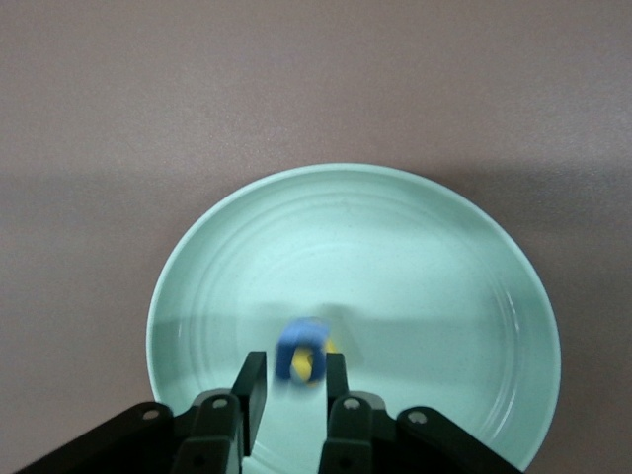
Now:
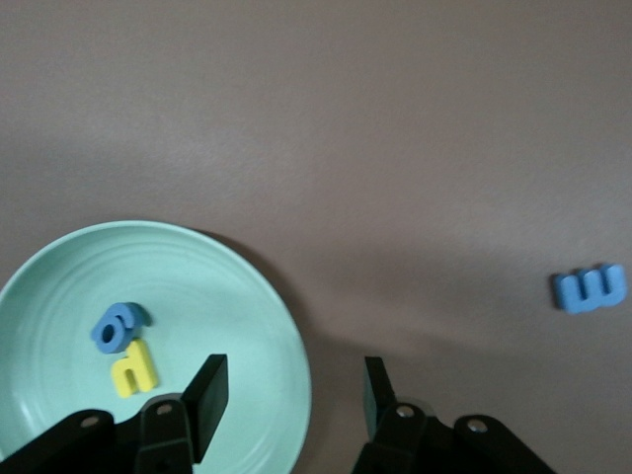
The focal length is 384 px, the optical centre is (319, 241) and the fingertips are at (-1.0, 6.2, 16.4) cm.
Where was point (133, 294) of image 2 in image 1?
[291, 267]
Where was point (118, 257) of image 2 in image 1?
[263, 227]
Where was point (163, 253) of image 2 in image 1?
[315, 208]
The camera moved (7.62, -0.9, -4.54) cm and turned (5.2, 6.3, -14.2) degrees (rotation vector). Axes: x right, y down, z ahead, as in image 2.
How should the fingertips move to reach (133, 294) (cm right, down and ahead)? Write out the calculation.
Same point in image 1: (291, 267)
Lens distortion: small
With the camera's turn undone = (291, 267) rotated by (-5.2, -6.3, 14.2) degrees = (238, 289)
Disparity in x = 238 - 133 = 105 px
Pixels from centre = 238 - 319 = -81 px
Depth = (focal length × move right - pixels from centre × move ahead) / disparity = (384 × 7.62 - (-81) × (-4.54)) / 105 = (2926.08 - 367.74) / 105 = 2558.34 / 105 = 24.4 cm
Right of the camera = (x - centre x) × depth / focal length = (133 - 319) × 24.4 / 384 = -11.8 cm
Down from the camera = (y - centre y) × depth / focal length = (294 - 241) × 24.4 / 384 = 3.4 cm
Offset = (right, down, depth) - fingertips = (-11.8, 3.4, 24.4) - (-1.0, 6.2, 16.4) = (-10.8, -2.8, 8.0) cm
Between the fingers? no
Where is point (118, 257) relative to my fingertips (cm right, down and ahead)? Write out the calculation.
Same point in image 1: (263, 227)
Lens distortion: small
With the camera's turn undone = (263, 227) rotated by (-5.2, -6.3, 14.2) degrees = (220, 243)
Disparity in x = 220 - 118 = 102 px
Pixels from centre = 220 - 319 = -99 px
Depth = (focal length × move right - pixels from centre × move ahead) / disparity = (384 × 7.62 - (-99) × (-4.54)) / 102 = (2926.08 - 449.46) / 102 = 2476.62 / 102 = 24.3 cm
Right of the camera = (x - centre x) × depth / focal length = (118 - 319) × 24.3 / 384 = -12.7 cm
Down from the camera = (y - centre y) × depth / focal length = (257 - 241) × 24.3 / 384 = 1.0 cm
Offset = (right, down, depth) - fingertips = (-12.7, 1.0, 24.3) - (-1.0, 6.2, 16.4) = (-11.7, -5.2, 7.9) cm
Between the fingers? no
